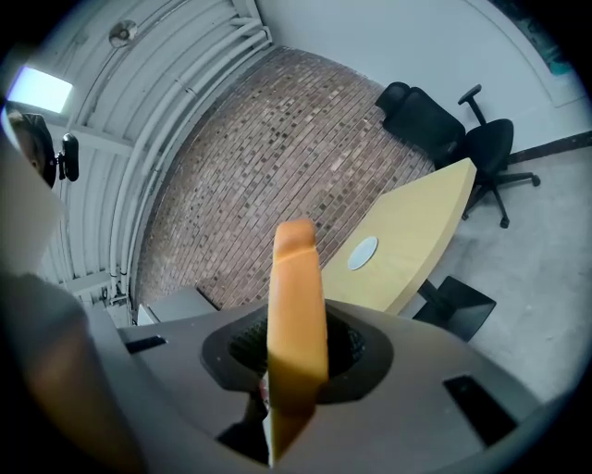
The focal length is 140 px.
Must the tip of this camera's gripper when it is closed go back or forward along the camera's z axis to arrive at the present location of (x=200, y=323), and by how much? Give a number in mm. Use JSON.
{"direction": "back", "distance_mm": 44}

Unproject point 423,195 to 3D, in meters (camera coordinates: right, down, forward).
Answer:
(0.418, -0.128, 0.365)

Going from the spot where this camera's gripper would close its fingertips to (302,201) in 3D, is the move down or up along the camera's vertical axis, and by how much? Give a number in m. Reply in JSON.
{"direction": "up", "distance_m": 0.303}

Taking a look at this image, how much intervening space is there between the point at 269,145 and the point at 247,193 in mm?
443

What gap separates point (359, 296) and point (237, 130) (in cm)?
151.8

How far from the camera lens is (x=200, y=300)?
3.783ft

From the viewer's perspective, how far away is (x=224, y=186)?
44.07 inches

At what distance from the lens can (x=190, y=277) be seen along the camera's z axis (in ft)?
4.21

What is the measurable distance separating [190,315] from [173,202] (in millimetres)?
1177

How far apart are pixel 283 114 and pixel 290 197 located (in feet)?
2.49

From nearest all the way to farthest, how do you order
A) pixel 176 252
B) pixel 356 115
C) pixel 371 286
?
pixel 371 286 < pixel 356 115 < pixel 176 252

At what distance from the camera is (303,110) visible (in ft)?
3.17

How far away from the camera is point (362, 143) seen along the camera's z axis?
3.095ft

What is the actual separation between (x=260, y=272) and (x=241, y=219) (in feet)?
1.56

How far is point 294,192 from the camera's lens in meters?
1.05

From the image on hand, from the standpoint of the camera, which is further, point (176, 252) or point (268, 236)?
point (176, 252)

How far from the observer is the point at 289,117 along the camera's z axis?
986 millimetres

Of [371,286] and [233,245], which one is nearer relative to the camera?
[371,286]

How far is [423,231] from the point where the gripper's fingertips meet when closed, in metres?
0.38

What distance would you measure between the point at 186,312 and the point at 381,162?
6.839 feet

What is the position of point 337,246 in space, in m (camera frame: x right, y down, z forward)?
(0.305, 0.098, 1.054)

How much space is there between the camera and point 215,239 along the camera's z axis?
118.2cm

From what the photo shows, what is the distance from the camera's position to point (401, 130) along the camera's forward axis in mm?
755

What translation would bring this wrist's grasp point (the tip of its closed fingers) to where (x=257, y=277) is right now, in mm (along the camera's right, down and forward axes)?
(-343, 325, 1059)

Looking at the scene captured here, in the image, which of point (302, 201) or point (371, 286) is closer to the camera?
point (371, 286)

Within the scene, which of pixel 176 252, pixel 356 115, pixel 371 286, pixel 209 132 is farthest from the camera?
pixel 176 252

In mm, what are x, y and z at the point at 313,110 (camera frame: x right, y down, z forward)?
(130, -1048, 956)
